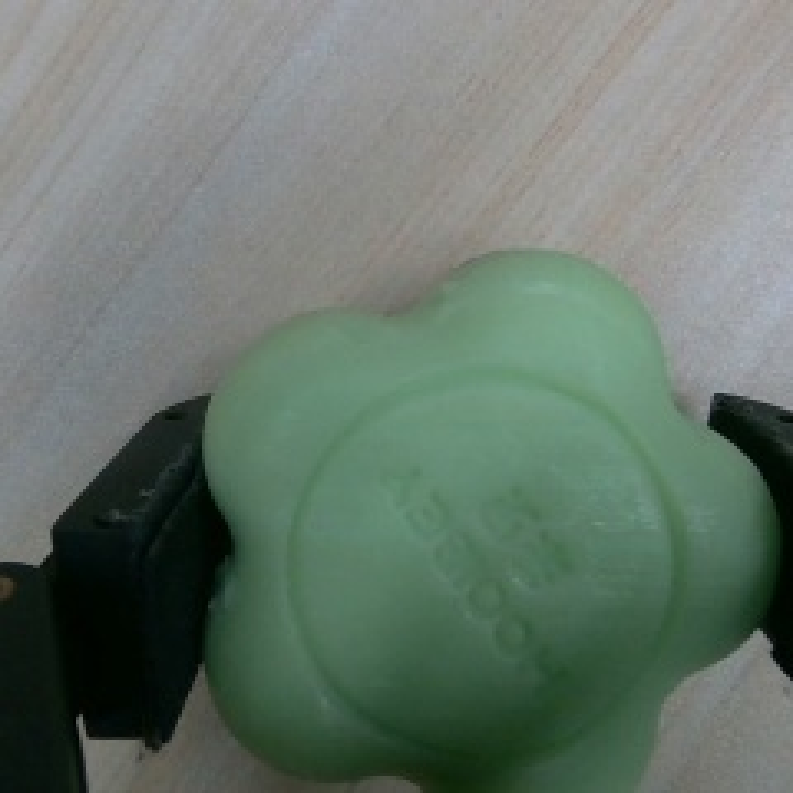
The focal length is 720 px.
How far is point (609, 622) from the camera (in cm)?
6.4
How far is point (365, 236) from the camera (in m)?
0.105
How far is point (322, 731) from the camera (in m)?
0.065
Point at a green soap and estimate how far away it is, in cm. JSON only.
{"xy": [503, 556], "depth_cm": 6.3}
